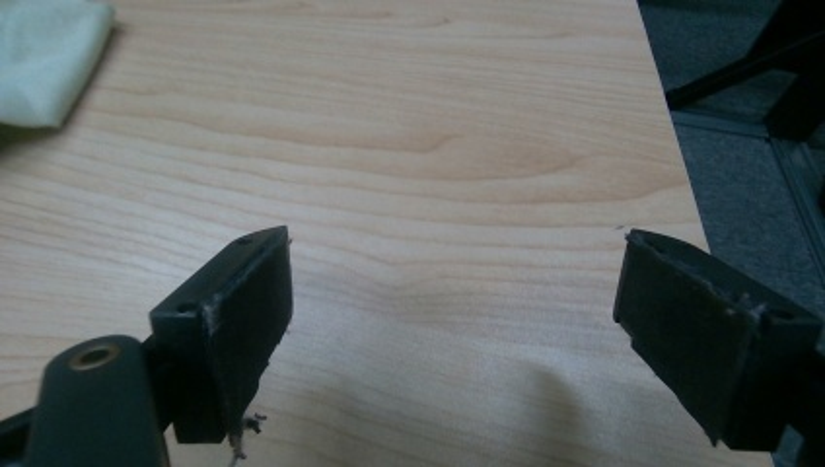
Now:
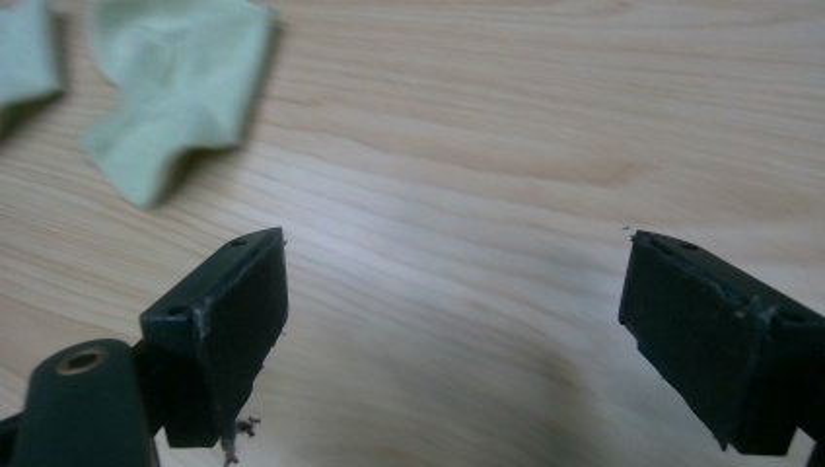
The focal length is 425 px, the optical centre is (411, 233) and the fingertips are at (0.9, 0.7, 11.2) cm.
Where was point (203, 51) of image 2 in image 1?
[22, 39]
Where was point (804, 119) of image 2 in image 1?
[578, 102]
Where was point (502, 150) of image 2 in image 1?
[333, 128]
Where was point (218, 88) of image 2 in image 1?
[37, 73]
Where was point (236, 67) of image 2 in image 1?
[61, 55]
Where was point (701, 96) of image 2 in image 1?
[503, 86]
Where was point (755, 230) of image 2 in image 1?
[540, 180]
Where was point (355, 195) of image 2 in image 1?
[185, 170]
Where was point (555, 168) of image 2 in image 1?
[379, 140]
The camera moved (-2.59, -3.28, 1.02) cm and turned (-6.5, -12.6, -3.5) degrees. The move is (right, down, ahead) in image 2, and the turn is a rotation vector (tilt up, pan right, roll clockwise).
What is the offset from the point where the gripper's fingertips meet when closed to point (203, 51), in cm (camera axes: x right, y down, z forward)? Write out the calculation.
Match in image 1: (22, 39)
Lens distortion: small
Corrected for the turn = (22, 39) rotated by (6.5, 12.6, 3.5) degrees = (163, -6)
Shift in y = -6 - 51 = -57 px
Pixels from centre = -6 - 233 = -239 px
Depth = (focal length * move down - pixels from centre * move ahead) / shift = (425 * (-3.28) - (-239) * 1.02) / (-57) = (-1394 - (-243.78)) / (-57) = -1150.22 / (-57) = 20.2 cm
Right of the camera = (x - centre x) * depth / focal length = (203 - 411) * 20.2 / 425 = -9.9 cm
Down from the camera = (y - centre y) * depth / focal length = (51 - 233) * 20.2 / 425 = -8.7 cm
Offset = (right, down, depth) - fingertips = (-9.9, -8.7, 20.2) - (0.9, 0.7, 11.2) = (-10.8, -9.4, 9.0) cm
Is that point where the fingertips would close? no
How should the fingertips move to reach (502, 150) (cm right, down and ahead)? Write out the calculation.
Match in image 1: (333, 128)
Lens distortion: small
Corrected for the turn = (333, 128) rotated by (6.5, 12.6, 3.5) degrees = (434, 75)
Shift in y = 75 - 150 = -75 px
Pixels from centre = 75 - 233 = -158 px
Depth = (focal length * move down - pixels from centre * move ahead) / shift = (425 * (-3.28) - (-158) * 1.02) / (-75) = (-1394 - (-161.16)) / (-75) = -1232.84 / (-75) = 16.4 cm
Right of the camera = (x - centre x) * depth / focal length = (502 - 411) * 16.4 / 425 = 3.5 cm
Down from the camera = (y - centre y) * depth / focal length = (150 - 233) * 16.4 / 425 = -3.2 cm
Offset = (right, down, depth) - fingertips = (3.5, -3.2, 16.4) - (0.9, 0.7, 11.2) = (2.6, -3.9, 5.2) cm
Is that point where the fingertips would close? no
